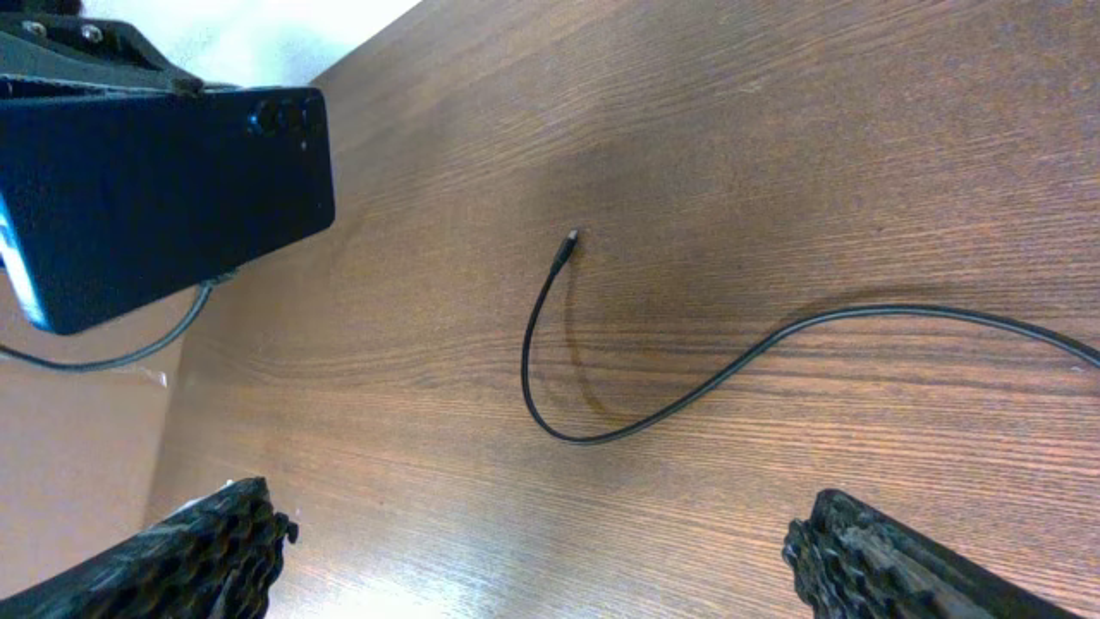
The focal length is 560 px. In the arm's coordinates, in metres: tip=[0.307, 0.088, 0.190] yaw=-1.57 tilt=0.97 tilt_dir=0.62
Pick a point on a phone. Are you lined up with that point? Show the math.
Phone: at (162, 186)
Where the gripper would land, going straight down: (847, 497)
Gap right in the picture ≈ -0.165 m
Gap up in the picture ≈ 0.111 m
Picture right, in the arm's axes = (cos(yaw), sin(yaw)) = (cos(-1.57), sin(-1.57)) = (0.001, -1.000)
Picture up, in the arm's axes = (-sin(yaw), cos(yaw)) = (1.000, 0.001)
Move = gap right * picture right + gap up * picture up = -0.165 * (0.001, -1.000) + 0.111 * (1.000, 0.001) = (0.111, 0.165) m
Goal = tip + move = (0.307, 0.088) + (0.111, 0.165) = (0.418, 0.253) m
Length of the move = sqrt(0.111^2 + 0.165^2) = 0.199 m
Lined up (within 0.02 m)? 0.199 >= 0.02, so no
